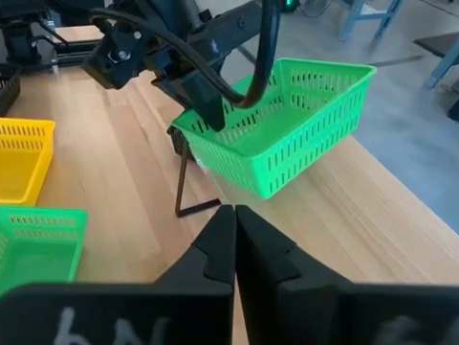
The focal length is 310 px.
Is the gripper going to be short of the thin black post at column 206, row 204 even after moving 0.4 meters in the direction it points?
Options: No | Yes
No
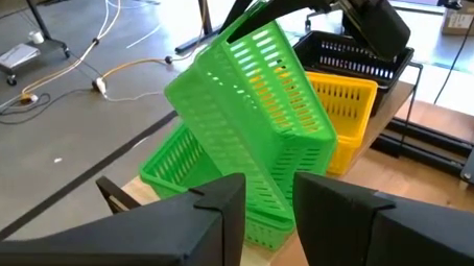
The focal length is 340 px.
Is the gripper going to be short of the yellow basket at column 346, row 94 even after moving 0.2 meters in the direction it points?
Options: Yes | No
Yes
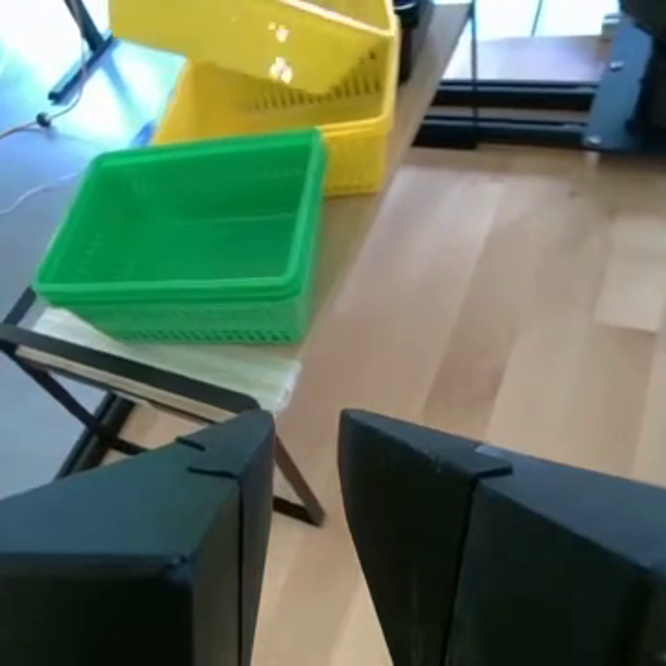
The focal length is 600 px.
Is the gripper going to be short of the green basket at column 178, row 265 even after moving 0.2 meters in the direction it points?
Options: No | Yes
Yes
